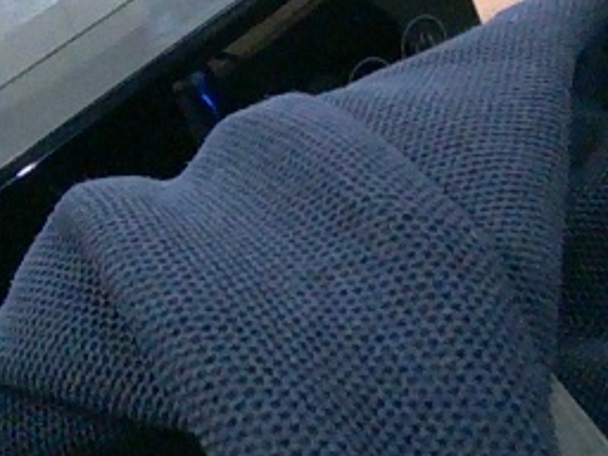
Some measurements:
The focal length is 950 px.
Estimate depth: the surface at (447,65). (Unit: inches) About 4.1 in.
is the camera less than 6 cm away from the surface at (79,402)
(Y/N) N.
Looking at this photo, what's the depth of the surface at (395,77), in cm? I'd say 10.4 cm.
